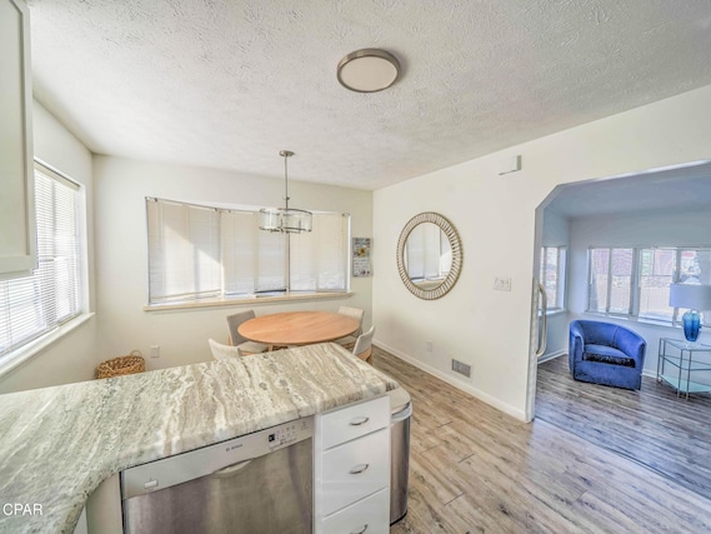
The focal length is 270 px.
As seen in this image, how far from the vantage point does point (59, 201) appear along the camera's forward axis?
2.14 metres

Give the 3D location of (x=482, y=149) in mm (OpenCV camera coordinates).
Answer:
(1183, -1093, 2552)

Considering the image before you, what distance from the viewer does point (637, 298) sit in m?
4.04

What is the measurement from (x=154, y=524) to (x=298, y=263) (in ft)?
10.7

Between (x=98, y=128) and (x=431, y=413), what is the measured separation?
3693mm

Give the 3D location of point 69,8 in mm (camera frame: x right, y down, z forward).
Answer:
(-1141, -1031, 1073)

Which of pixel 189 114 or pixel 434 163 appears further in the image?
pixel 434 163

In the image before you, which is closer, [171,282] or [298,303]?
[171,282]

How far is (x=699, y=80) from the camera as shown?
1.52 m

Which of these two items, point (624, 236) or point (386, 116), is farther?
point (624, 236)

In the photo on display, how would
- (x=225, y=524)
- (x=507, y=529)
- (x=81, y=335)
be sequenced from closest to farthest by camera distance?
(x=225, y=524) < (x=507, y=529) < (x=81, y=335)

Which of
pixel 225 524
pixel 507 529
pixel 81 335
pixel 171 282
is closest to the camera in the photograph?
pixel 225 524

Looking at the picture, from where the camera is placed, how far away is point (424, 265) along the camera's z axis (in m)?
3.47

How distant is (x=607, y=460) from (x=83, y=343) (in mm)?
4344

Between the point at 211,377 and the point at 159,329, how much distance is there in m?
2.35

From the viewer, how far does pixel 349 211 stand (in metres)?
4.15

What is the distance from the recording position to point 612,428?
2394mm

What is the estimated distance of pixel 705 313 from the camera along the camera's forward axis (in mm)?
3537

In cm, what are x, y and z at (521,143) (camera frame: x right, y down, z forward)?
(144, -107, 239)

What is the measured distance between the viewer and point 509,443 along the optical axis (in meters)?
2.16

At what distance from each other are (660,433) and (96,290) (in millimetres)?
5352

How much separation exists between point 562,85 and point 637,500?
2496mm

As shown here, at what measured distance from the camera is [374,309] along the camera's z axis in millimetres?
4387
